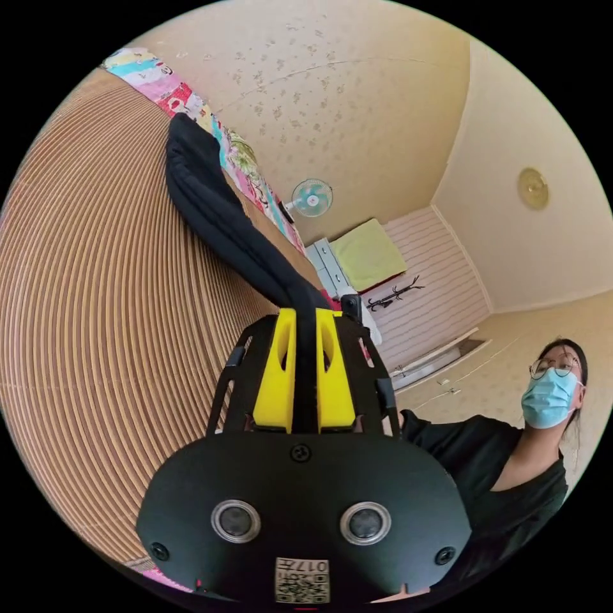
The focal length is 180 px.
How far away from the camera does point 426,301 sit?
271.9 cm

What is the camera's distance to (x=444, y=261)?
2649 millimetres

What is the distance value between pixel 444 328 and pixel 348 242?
7.270 feet

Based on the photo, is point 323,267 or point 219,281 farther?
point 323,267

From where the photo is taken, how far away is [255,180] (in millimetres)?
947

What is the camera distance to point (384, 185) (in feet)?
6.532

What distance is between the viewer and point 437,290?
104.99 inches

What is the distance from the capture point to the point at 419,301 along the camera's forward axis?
2752 millimetres

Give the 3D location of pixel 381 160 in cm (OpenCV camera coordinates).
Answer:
(86.1, -179.5, 155.0)

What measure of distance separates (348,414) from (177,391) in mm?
180

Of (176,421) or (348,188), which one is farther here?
(348,188)

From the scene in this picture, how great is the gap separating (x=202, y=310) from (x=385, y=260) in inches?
108.44

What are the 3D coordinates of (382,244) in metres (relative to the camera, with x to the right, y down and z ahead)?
(1.146, -1.077, 2.535)

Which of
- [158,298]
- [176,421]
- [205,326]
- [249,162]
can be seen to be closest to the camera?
[176,421]

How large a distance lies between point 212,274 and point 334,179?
2056 millimetres

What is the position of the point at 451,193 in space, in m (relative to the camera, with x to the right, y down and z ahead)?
(2.416, -2.036, 2.037)

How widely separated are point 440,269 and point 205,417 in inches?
143.44

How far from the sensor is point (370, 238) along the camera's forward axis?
259.3 centimetres

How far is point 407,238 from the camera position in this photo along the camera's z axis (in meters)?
2.876

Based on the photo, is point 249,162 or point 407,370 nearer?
point 249,162

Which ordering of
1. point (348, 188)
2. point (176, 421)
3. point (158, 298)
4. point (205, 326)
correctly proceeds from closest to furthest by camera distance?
point (176, 421), point (158, 298), point (205, 326), point (348, 188)

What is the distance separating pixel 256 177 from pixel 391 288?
8.627 ft

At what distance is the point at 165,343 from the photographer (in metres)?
0.161
